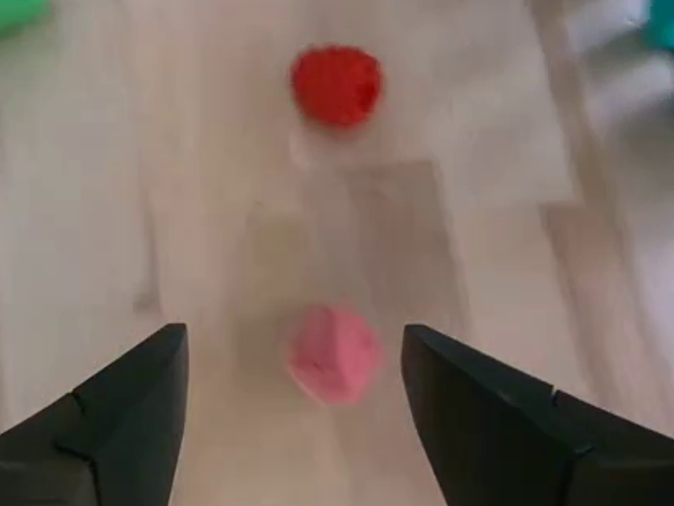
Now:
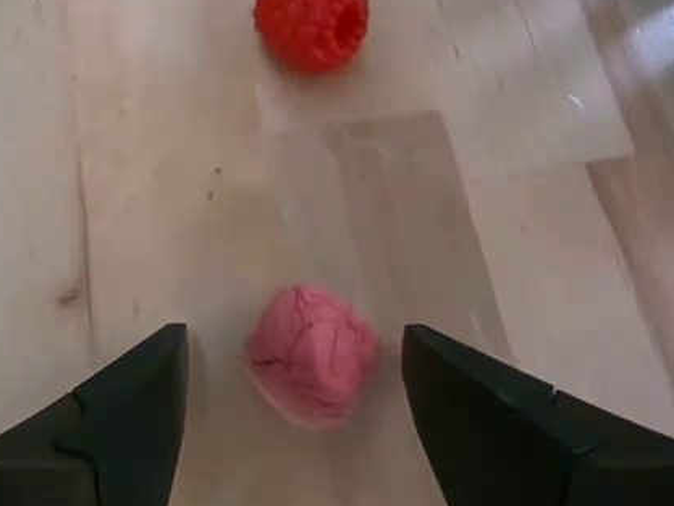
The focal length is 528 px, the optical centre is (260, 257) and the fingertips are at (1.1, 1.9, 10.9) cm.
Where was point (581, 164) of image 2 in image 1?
[535, 203]
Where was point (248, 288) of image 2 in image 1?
[282, 299]
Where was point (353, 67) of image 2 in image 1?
[367, 121]
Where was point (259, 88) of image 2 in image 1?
[292, 136]
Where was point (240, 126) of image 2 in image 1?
[276, 168]
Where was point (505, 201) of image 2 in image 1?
[477, 233]
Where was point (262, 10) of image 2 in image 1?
[300, 75]
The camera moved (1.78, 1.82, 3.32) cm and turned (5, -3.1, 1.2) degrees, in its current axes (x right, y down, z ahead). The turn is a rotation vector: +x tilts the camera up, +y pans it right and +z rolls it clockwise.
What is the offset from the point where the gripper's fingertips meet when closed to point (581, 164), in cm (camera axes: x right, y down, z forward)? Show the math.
In image 1: (535, 203)
Lens distortion: small
Corrected for the turn = (535, 203) rotated by (-5, 3.1, -1.2) degrees = (570, 242)
Shift in y = 242 − 164 = 78 px
Pixels from centre = 242 − 257 = -15 px
Depth = (focal length × move down − pixels from centre × move ahead) / shift = (528 × 1.82 − (-15) × 3.32) / 78 = (960.96 − (-49.8)) / 78 = 1010.76 / 78 = 13.0 cm
Right of the camera = (x − centre x) × depth / focal length = (581 − 260) × 13.0 / 528 = 7.9 cm
Down from the camera = (y − centre y) × depth / focal length = (164 − 257) × 13.0 / 528 = -2.3 cm
Offset = (right, down, depth) − fingertips = (7.9, -2.3, 13.0) − (1.1, 1.9, 10.9) = (6.8, -4.2, 2.1) cm
Between the fingers? no
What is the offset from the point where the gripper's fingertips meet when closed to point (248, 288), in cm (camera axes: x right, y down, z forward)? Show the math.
In image 1: (282, 299)
Lens distortion: small
Corrected for the turn = (282, 299) rotated by (-5, 3.1, -1.2) degrees = (312, 345)
Shift in x = 312 − 248 = 64 px
Pixels from centre = 312 − 260 = 52 px
Depth = (focal length × move right − pixels from centre × move ahead) / shift = (528 × 1.78 − 52 × 3.32) / 64 = (939.84 − 172.64) / 64 = 767.2 / 64 = 12.0 cm
Right of the camera = (x − centre x) × depth / focal length = (248 − 260) × 12.0 / 528 = -0.3 cm
Down from the camera = (y − centre y) × depth / focal length = (288 − 257) × 12.0 / 528 = 0.7 cm
Offset = (right, down, depth) − fingertips = (-0.3, 0.7, 12.0) − (1.1, 1.9, 10.9) = (-1.4, -1.2, 1.1) cm
Between the fingers? maybe
